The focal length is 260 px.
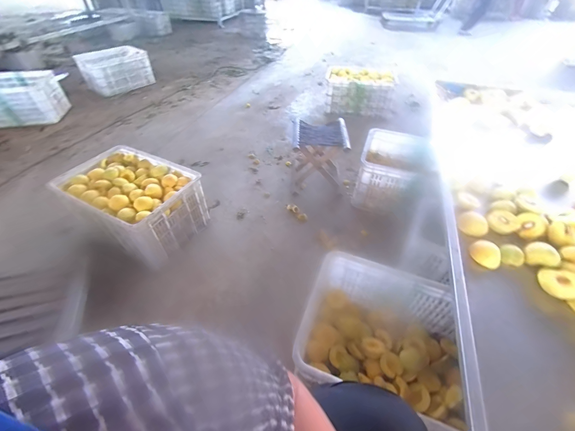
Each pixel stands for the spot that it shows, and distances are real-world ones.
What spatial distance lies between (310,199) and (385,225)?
1.327 ft

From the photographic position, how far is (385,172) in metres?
1.209

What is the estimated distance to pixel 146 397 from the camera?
147mm

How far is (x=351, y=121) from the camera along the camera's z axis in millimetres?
2324

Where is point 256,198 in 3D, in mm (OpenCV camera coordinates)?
(-173, -93, 1448)

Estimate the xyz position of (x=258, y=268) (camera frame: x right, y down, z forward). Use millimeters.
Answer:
(-132, 240, 1176)

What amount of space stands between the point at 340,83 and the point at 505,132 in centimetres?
122.0

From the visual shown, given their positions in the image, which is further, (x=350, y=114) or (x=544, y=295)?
(x=350, y=114)

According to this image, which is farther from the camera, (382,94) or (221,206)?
(382,94)

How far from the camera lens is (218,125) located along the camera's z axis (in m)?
2.021

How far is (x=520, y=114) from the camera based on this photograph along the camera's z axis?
1.303m

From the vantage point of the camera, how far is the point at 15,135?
1.908 metres

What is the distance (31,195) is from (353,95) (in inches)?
89.67

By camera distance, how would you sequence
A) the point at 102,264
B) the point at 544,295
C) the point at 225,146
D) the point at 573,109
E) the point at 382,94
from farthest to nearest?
the point at 382,94, the point at 225,146, the point at 573,109, the point at 102,264, the point at 544,295

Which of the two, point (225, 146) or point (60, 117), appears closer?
point (225, 146)

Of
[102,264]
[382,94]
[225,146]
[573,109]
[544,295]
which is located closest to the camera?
[544,295]

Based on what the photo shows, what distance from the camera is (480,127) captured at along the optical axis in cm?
129.7

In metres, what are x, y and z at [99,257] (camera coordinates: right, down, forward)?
(-0.750, 0.168, 1.036)

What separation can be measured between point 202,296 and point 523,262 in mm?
1007

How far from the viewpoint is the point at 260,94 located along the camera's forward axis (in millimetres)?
2684

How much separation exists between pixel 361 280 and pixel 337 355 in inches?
9.74

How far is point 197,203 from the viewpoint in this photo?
3.866 ft

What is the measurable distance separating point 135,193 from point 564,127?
1899 mm
